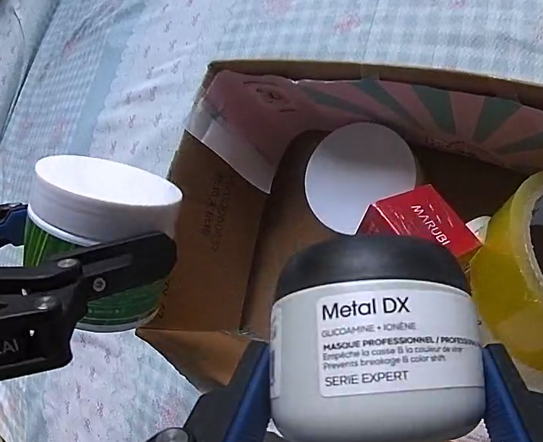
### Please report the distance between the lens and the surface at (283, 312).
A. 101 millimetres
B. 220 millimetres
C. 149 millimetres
A

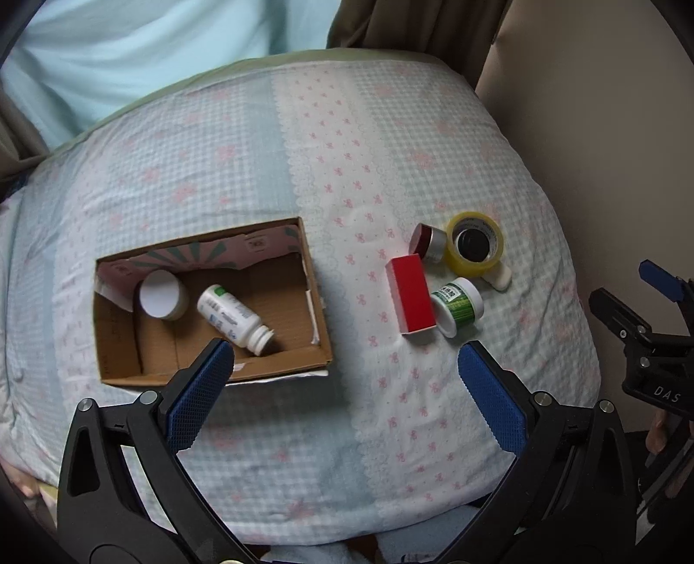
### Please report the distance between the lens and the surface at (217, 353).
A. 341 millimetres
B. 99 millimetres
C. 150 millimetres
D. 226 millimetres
B

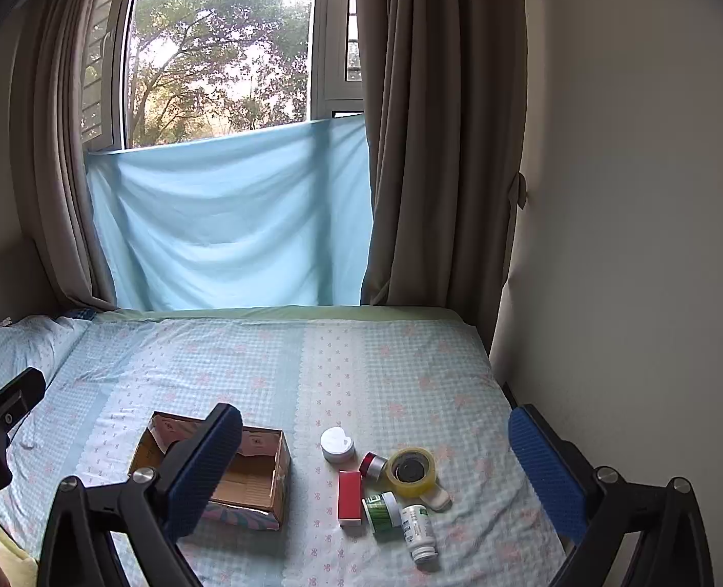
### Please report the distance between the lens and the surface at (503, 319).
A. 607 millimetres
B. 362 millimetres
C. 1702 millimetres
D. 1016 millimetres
D

